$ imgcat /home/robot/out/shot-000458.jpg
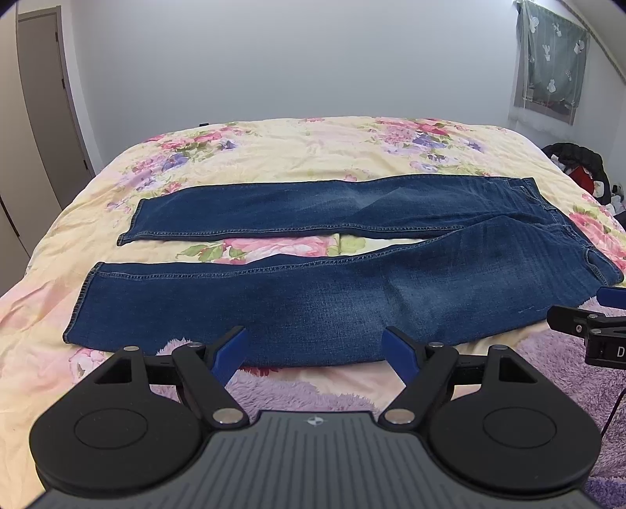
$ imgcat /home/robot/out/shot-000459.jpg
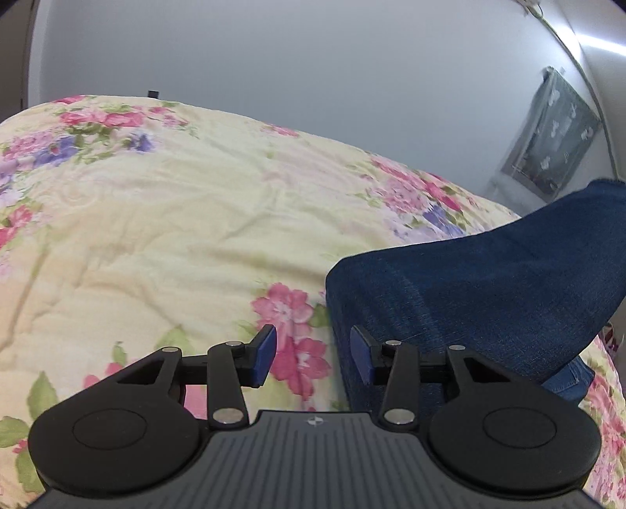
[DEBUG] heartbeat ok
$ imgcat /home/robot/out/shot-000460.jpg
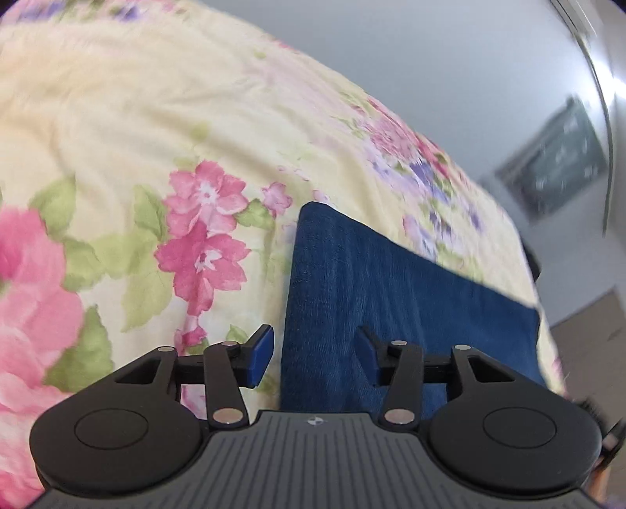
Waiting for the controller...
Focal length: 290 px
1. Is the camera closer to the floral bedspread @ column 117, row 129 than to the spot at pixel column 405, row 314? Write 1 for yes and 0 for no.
1
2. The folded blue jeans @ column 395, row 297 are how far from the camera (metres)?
0.27 meters
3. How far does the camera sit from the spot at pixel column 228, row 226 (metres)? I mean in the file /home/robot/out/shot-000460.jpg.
0.21 meters
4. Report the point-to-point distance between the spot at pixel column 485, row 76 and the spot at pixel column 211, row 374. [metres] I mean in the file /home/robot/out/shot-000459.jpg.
2.14 meters
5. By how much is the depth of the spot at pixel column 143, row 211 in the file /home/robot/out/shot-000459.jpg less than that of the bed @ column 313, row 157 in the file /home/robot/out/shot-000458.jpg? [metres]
0.41 meters
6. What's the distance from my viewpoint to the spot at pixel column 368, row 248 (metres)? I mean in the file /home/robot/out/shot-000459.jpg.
0.43 meters
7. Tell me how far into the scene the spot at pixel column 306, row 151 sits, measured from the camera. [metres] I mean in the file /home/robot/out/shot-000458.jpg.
0.77 meters
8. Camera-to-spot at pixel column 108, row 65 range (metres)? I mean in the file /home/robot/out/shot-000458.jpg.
1.66 meters
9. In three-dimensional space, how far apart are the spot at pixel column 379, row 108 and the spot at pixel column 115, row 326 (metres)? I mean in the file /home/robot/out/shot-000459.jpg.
1.81 meters
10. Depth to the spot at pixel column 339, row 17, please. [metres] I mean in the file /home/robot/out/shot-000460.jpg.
1.19 meters
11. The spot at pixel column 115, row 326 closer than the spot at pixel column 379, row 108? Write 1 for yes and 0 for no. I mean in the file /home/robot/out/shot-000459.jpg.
1
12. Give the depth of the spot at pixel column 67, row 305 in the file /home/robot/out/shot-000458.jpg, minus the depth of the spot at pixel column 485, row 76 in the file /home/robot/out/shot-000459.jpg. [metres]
-1.02 meters
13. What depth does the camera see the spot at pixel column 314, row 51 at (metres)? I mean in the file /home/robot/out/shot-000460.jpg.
1.38 meters
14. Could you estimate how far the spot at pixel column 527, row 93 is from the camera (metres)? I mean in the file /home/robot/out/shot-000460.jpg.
1.29 meters
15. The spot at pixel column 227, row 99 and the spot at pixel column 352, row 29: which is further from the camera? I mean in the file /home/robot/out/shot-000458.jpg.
the spot at pixel column 227, row 99
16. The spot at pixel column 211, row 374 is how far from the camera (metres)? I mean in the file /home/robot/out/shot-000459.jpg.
0.08 meters
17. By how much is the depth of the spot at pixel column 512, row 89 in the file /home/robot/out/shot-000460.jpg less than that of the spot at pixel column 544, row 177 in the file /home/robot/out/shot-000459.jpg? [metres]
0.50 meters
